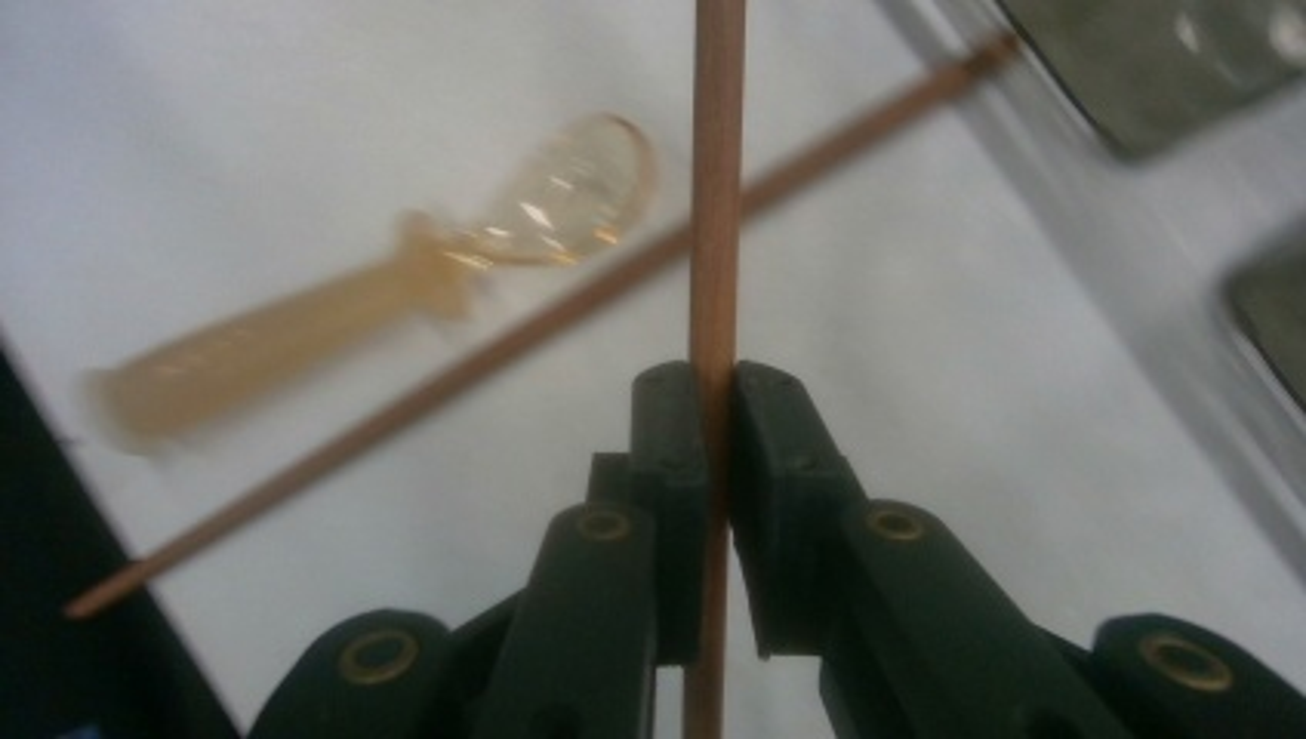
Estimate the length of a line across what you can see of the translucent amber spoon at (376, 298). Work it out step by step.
Real size ≈ 12.9 cm
Opposite edges: (126, 430), (652, 153)
Apparent size = √((652 - 126)² + (430 - 153)²) = 594 px
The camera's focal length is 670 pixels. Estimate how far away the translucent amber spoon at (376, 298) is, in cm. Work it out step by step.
Distance = focal length · real size / apparent size = 670 · 12.9 / 594 = 14.6 cm
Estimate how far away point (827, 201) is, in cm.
16.0
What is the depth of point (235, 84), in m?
0.160
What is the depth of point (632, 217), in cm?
15.9
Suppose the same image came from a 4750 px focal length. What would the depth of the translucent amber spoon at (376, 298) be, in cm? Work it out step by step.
Distance = focal length · real size / apparent size = 4750 · 12.9 / 594 = 103.2 cm
